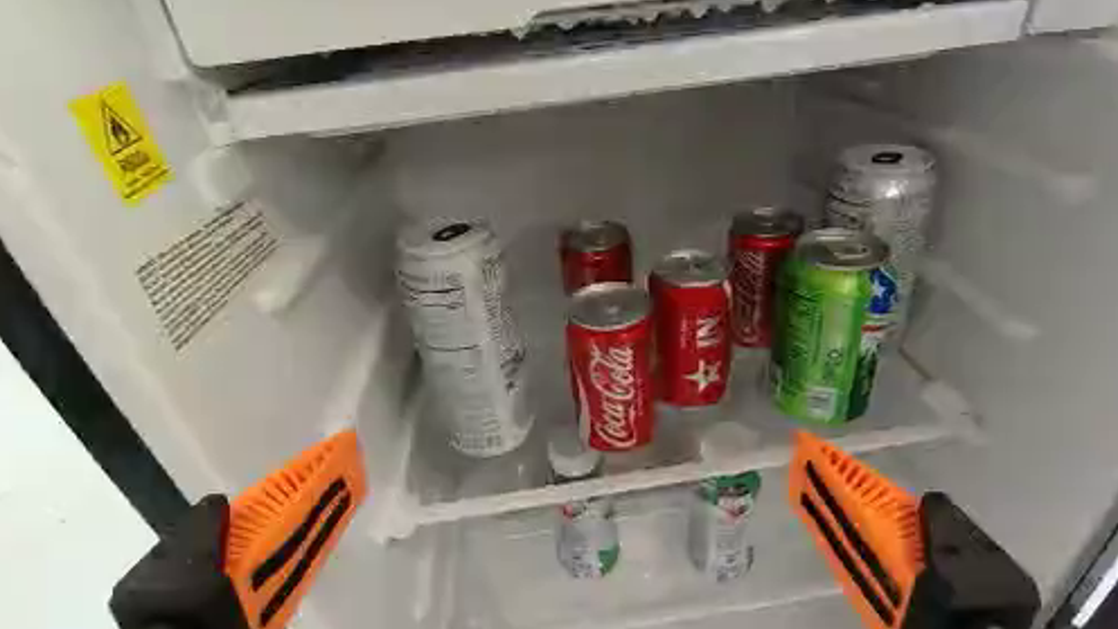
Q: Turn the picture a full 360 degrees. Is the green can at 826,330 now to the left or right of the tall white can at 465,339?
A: right
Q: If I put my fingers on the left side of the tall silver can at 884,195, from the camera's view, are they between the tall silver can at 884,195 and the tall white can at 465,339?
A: yes
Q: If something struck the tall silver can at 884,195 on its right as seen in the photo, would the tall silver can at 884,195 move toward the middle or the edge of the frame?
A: the middle
